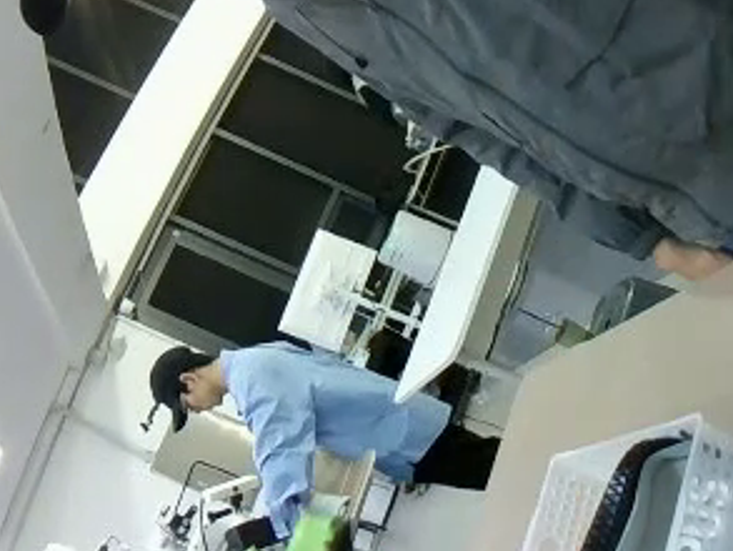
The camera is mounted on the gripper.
Input: How far from the camera would you say point (196, 28) is (centimeters)? Number only.
Output: 532.8
Input: Looking at this photo, what's the depth of point (591, 106) (centimeters)? Number only.
Output: 76.1
Input: Given point (631, 46) and point (243, 154), return the one farther from the camera.
Output: point (243, 154)
